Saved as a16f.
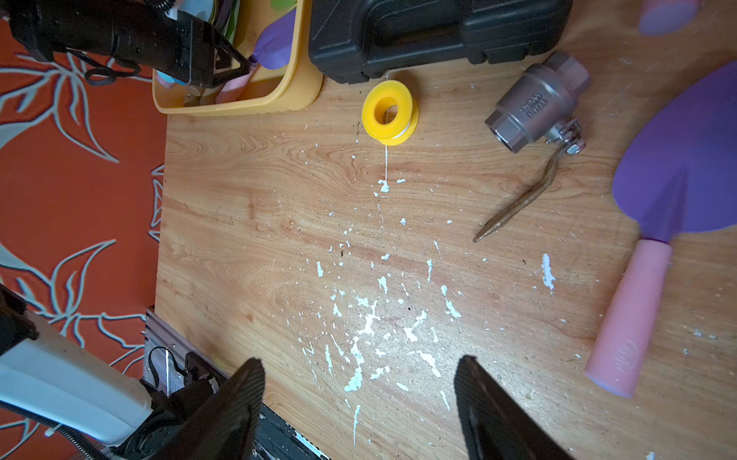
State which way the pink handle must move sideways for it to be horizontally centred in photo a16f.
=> Left
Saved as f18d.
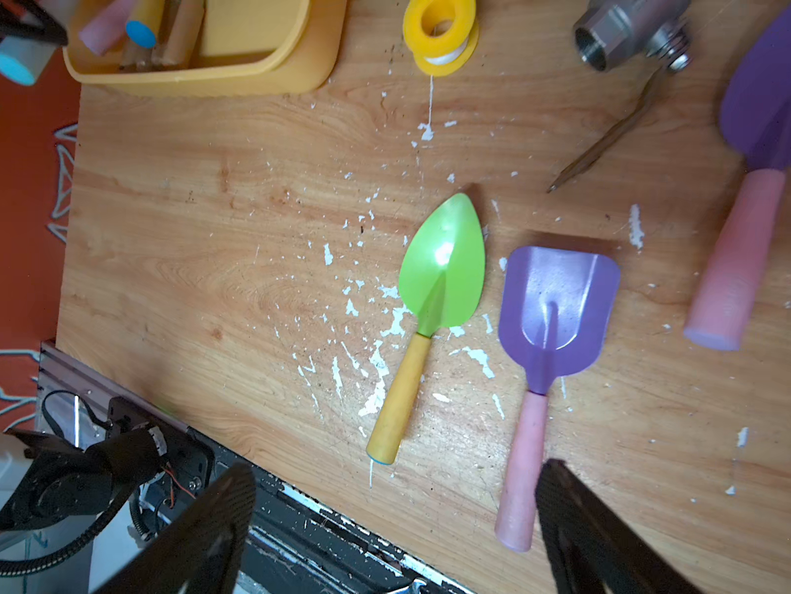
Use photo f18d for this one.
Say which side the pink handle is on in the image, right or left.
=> Right
